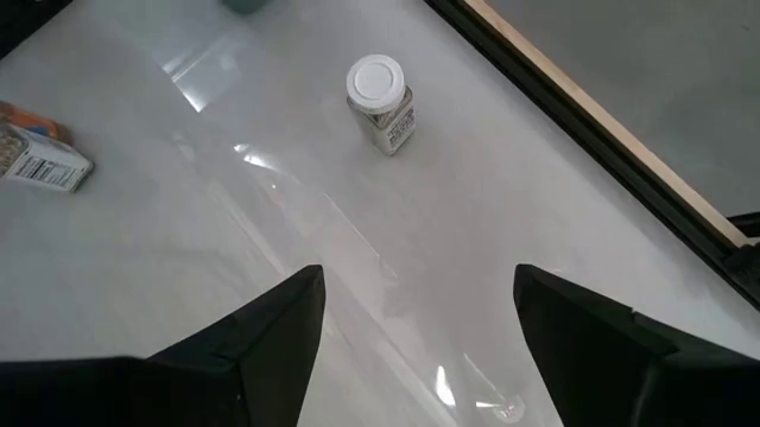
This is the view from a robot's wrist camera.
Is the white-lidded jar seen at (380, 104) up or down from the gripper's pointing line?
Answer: up
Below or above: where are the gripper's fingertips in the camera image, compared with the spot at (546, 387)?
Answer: above
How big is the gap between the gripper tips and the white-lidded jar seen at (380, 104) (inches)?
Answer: 8.2 inches
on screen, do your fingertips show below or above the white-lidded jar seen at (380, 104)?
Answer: below
